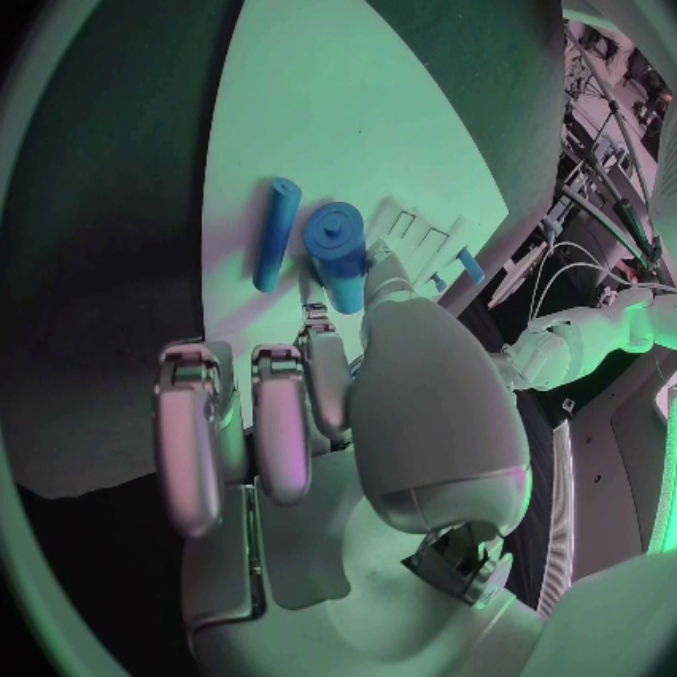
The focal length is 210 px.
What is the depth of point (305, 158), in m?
0.086
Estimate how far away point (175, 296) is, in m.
0.092
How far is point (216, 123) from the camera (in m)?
0.054
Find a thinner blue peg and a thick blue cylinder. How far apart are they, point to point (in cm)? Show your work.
Thinner blue peg: at (277, 232), depth ≈ 8.9 cm
Thick blue cylinder: at (337, 253), depth ≈ 10.5 cm
Offset across the image ≈ 2.7 cm
Depth offset = 10.5 − 8.9 = 1.6 cm
Total distance = √(offset across the image² + depth offset²) = √(2.7² + 1.6²) = 3.1 cm
